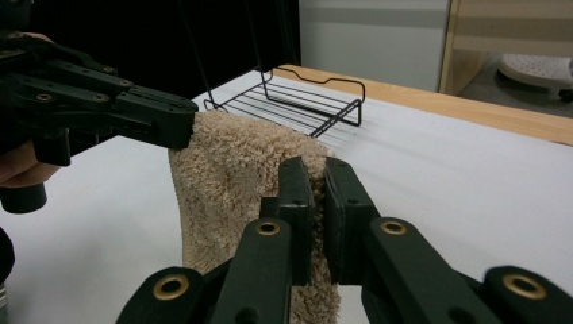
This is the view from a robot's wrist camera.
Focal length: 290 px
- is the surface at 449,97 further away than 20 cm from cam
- Yes.
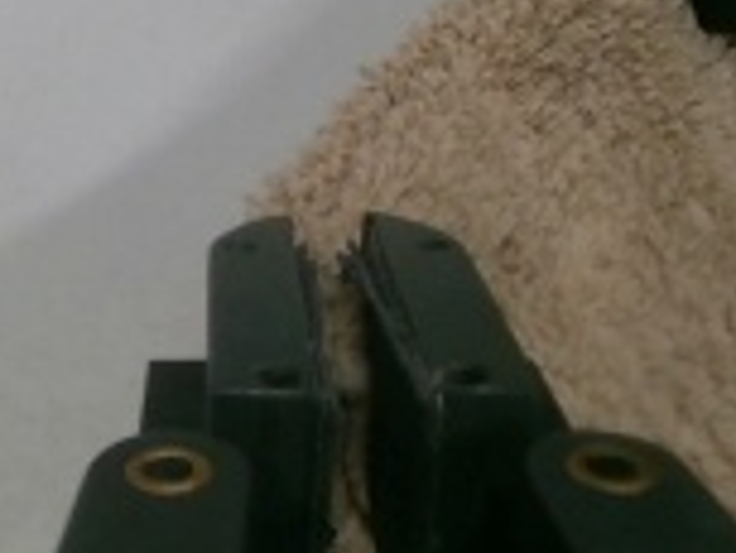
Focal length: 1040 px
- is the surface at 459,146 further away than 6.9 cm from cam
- Yes.
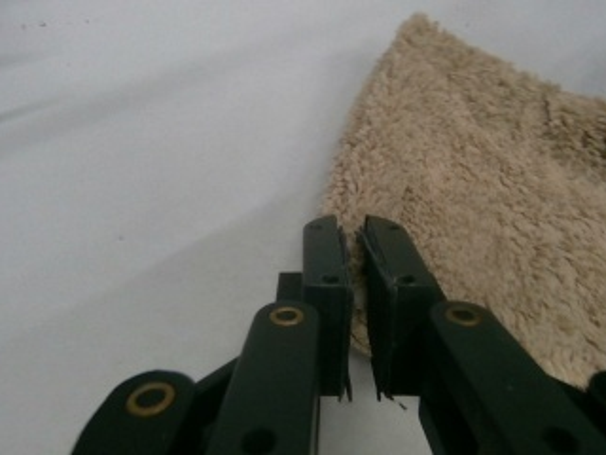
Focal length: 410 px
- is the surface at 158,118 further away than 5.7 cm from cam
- Yes.
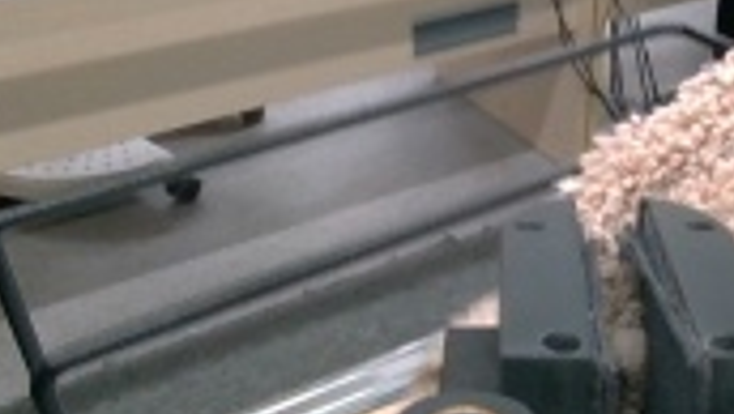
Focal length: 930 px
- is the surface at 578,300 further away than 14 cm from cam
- No.
